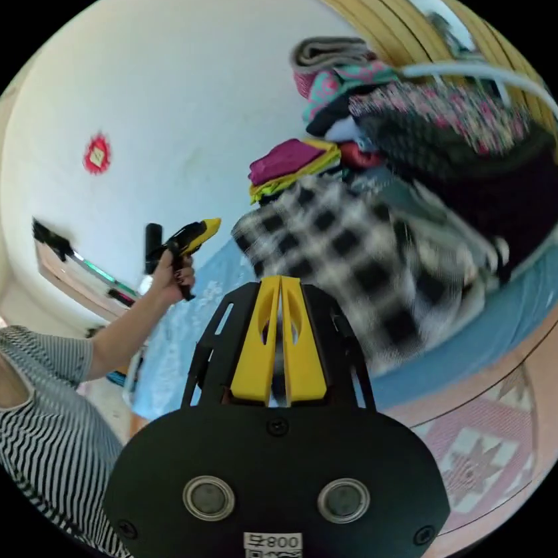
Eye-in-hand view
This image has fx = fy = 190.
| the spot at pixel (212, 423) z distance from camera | 4.3 centimetres |
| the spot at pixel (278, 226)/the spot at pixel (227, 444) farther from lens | the spot at pixel (278, 226) |
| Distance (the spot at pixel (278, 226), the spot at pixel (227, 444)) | 34.3 centimetres |
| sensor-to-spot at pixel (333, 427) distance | 4.3 centimetres |
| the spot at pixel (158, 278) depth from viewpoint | 29.0 centimetres |
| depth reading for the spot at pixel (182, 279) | 31.1 centimetres |
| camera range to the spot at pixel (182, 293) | 31.8 centimetres |
